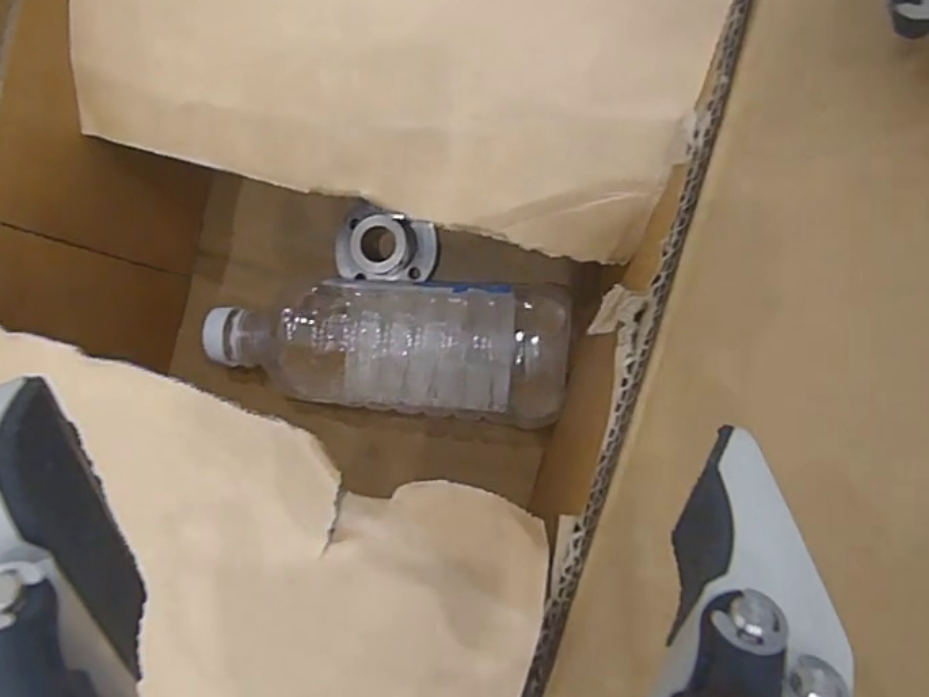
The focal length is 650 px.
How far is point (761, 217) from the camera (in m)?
0.162
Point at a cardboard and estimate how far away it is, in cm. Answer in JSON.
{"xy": [453, 23], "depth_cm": 20.0}
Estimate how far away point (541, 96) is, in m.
0.199
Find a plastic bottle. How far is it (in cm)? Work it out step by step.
Position in the image: (478, 351)
Edges: (383, 408), (388, 282)
Apparent size = √((388 − 383)² + (408 − 282)²) = 126 px
True size ≈ 6.4 cm
Depth = focal length × true size / apparent size = 650 × 6.4 / 126 = 33.0 cm
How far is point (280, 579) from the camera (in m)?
0.197
